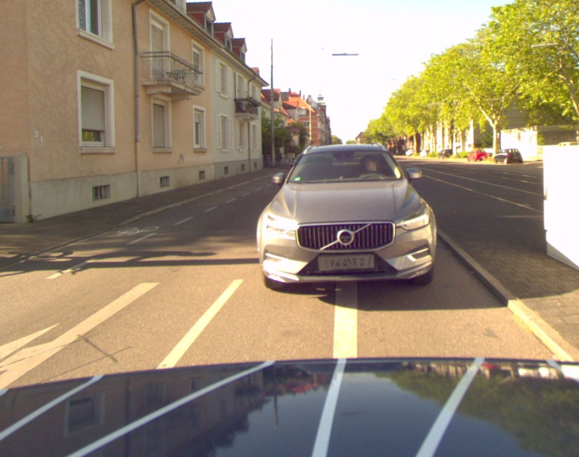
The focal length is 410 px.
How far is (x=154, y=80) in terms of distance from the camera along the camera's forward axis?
15.9m

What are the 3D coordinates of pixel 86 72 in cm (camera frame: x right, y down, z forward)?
(-565, -446, 1170)

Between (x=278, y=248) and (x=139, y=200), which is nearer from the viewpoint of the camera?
(x=278, y=248)

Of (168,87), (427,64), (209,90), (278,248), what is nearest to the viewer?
(278,248)

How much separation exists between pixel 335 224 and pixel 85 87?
10874 millimetres

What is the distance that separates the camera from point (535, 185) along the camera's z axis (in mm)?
14454

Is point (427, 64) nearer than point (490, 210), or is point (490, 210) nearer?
point (490, 210)

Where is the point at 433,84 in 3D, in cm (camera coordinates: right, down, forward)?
(2058, -2026, 5329)

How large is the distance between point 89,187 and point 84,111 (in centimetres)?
219

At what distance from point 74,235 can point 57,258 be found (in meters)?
1.90

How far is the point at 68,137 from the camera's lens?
11.2 meters

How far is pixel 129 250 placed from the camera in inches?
318

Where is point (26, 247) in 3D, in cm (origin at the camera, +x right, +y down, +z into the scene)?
(-487, 25, 859)

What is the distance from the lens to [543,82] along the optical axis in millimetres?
28093

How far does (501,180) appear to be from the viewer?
16.8 m

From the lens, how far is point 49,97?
10.5 m

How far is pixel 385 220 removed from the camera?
158 inches

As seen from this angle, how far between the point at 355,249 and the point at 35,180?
30.5 ft

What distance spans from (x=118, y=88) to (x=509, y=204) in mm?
12284

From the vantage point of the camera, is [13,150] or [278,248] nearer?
[278,248]

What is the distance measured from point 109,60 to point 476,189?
1297cm

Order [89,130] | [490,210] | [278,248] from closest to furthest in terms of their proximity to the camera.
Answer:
1. [278,248]
2. [490,210]
3. [89,130]

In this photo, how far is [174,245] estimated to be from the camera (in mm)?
8243
